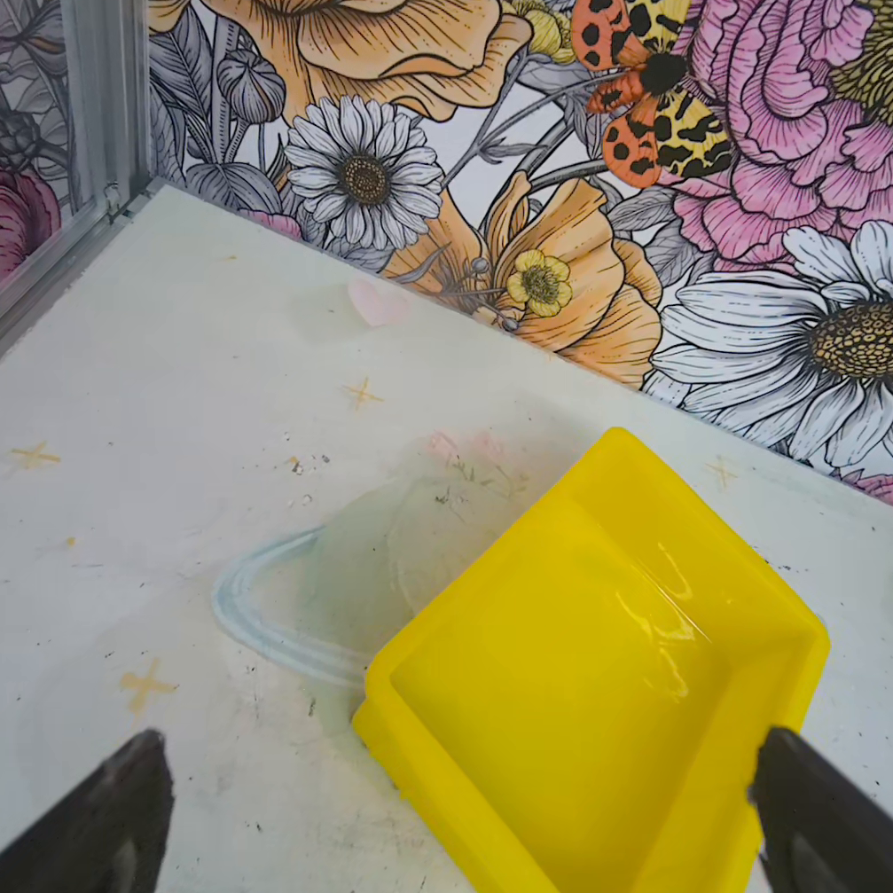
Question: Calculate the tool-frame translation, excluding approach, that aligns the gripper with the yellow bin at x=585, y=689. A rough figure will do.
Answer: It's 8 cm right and 21 cm down in the gripper's frame.

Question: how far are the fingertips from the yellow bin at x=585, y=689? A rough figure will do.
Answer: Estimated at 30 cm.

